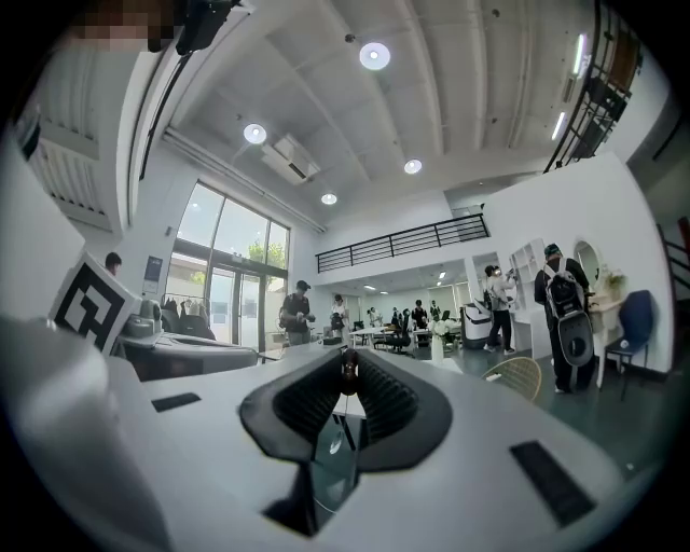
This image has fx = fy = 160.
1. Which is more close to camera, the point at [283, 132] or the point at [361, 259]?
the point at [283, 132]
2. Give me the depth of the point at [277, 249].
about 5.31 m
3. How far does the point at [294, 126] lie from the point of view of this shot?
about 3.55 m
